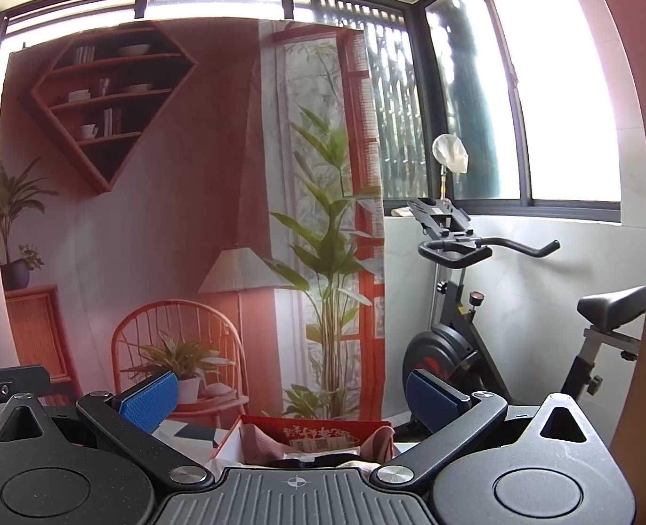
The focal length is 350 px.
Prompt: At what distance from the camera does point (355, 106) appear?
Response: Roughly 1.1 metres

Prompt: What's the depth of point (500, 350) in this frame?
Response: Roughly 1.3 metres

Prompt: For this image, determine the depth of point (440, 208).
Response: Roughly 1.3 metres

